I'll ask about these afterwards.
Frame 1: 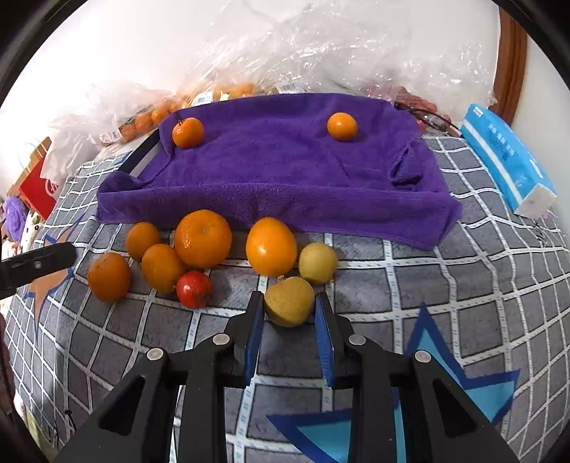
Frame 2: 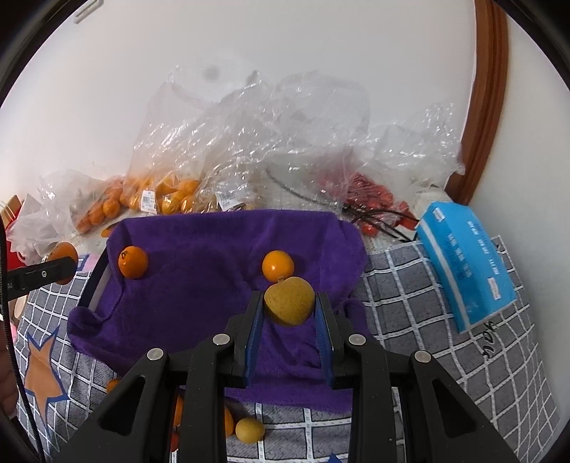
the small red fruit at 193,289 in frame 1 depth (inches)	5
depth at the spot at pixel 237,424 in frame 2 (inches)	5
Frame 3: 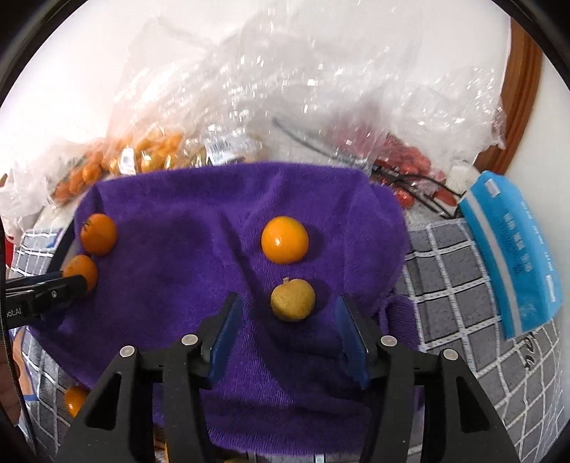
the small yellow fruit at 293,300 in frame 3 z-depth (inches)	5
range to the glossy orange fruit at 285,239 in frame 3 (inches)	6
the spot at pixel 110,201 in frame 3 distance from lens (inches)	8
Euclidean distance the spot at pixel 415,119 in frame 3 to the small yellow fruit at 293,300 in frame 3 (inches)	11
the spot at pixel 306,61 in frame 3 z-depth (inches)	5
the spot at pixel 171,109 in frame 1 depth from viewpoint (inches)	14
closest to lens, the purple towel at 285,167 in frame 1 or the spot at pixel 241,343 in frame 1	spot at pixel 241,343 in frame 1
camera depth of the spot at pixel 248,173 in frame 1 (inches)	8
